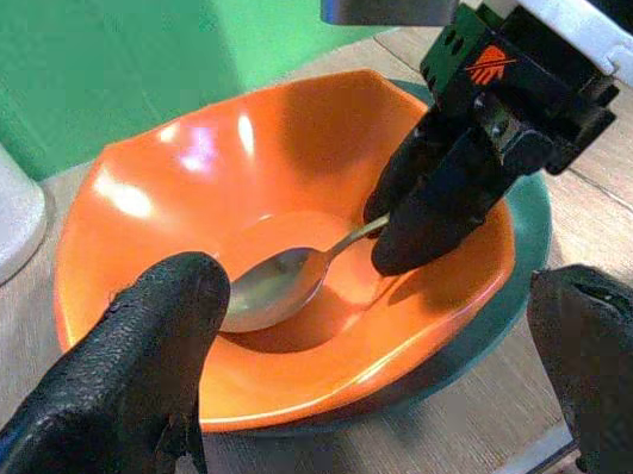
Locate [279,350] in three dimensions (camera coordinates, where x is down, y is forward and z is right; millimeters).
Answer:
(50, 215, -16)

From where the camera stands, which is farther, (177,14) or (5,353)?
(177,14)

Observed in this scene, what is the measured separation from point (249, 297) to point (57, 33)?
0.244m

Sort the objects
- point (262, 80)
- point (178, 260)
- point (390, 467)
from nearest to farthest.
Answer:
1. point (178, 260)
2. point (390, 467)
3. point (262, 80)

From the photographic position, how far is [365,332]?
19.6 cm

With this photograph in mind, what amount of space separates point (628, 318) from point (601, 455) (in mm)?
22

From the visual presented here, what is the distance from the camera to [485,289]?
6.24 inches

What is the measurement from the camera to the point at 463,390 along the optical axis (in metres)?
0.203

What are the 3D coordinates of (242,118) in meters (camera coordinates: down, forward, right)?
(-0.064, 0.266, -0.040)

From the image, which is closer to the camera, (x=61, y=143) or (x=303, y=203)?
(x=303, y=203)

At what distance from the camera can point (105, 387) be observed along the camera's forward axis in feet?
0.196

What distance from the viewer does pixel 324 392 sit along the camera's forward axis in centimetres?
15.0

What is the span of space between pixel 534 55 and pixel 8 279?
1.060 feet

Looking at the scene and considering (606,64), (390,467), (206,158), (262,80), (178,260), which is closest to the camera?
(178,260)

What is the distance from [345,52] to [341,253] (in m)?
0.250

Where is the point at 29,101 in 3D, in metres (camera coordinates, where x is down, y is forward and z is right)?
(-0.096, 0.352, -0.203)

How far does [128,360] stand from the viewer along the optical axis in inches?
2.52

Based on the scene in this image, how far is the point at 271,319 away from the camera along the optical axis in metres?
0.219

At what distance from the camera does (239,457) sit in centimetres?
20.4

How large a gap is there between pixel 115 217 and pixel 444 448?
0.604ft

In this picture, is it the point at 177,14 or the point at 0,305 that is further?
the point at 177,14

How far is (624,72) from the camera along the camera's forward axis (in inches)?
4.43

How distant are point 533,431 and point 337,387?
9.3cm
